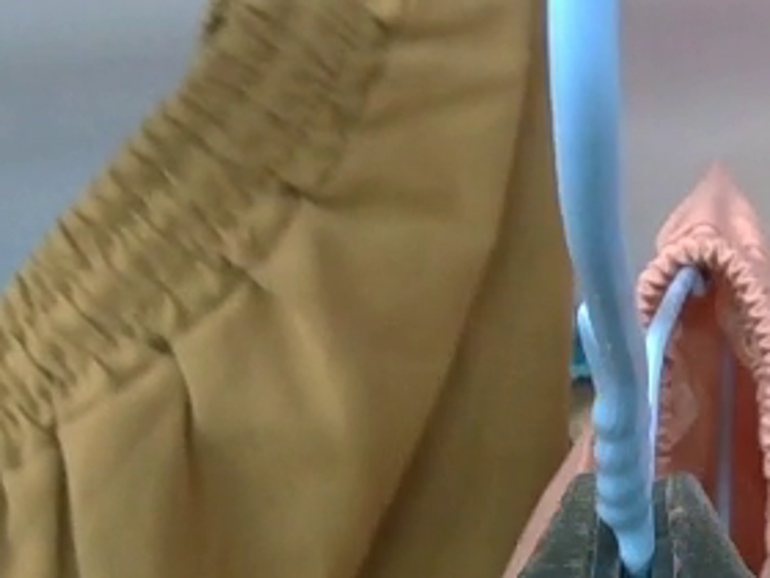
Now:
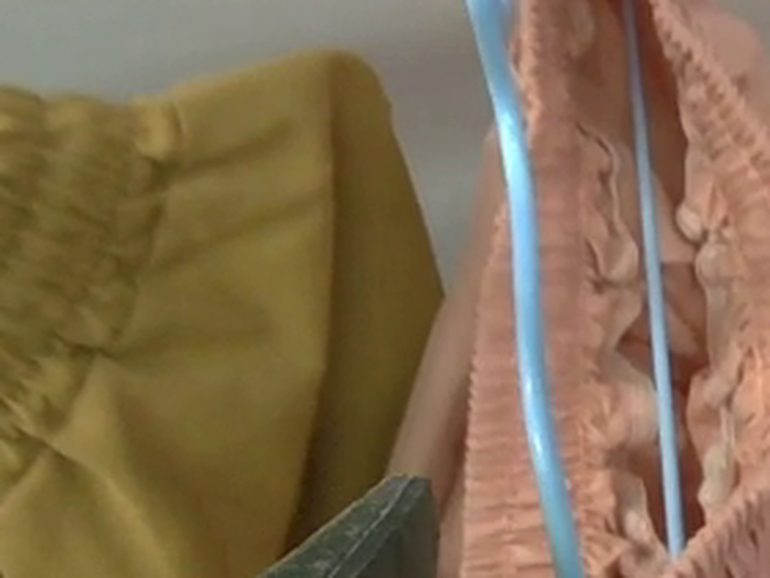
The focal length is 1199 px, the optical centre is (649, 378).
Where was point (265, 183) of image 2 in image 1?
[471, 59]
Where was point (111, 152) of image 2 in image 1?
[346, 7]
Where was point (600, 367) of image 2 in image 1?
moved
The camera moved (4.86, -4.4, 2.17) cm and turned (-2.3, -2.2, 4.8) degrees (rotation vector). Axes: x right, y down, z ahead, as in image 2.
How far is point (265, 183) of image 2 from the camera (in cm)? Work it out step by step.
Match in image 1: (471, 59)
Lens distortion: small
Corrected for the turn = (471, 59) rotated by (2.3, 2.2, -4.8) degrees = (488, 23)
Parallax in x = 488 − 265 = 223 px
Pixels from centre = 488 − 649 = -161 px
Depth = (focal length × move right − pixels from centre × move ahead) ÷ parallax = (1199 × 4.86 − (-161) × 2.17) ÷ 223 = (5827.14 − (-349.37)) ÷ 223 = 6176.51 ÷ 223 = 27.7 cm
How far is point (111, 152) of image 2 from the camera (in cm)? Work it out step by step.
Match in image 1: (346, 7)
Lens distortion: small
Corrected for the turn = (346, 7) rotated by (2.3, 2.2, -4.8) degrees = (359, -18)
Parallax in x = 359 − 111 = 248 px
Pixels from centre = 359 − 649 = -290 px
Depth = (focal length × move right − pixels from centre × move ahead) ÷ parallax = (1199 × 4.86 − (-290) × 2.17) ÷ 248 = (5827.14 − (-629.3)) ÷ 248 = 6456.44 ÷ 248 = 26.0 cm
